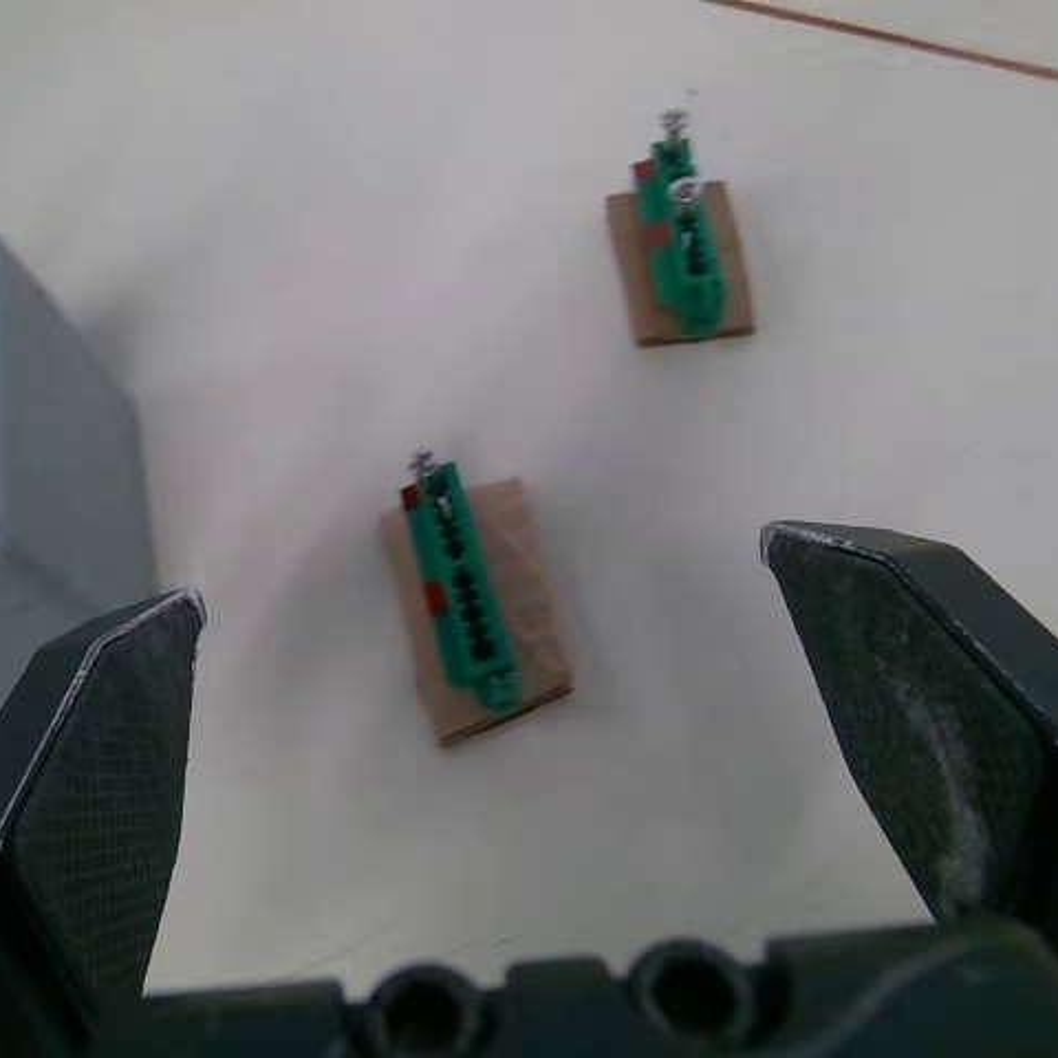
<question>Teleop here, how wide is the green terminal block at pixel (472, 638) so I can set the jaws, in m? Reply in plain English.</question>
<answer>The width of the green terminal block at pixel (472, 638) is 0.011 m.</answer>
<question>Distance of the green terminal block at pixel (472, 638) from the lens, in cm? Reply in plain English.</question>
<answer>Seen from the camera, the green terminal block at pixel (472, 638) lies at a depth of 14.6 cm.</answer>
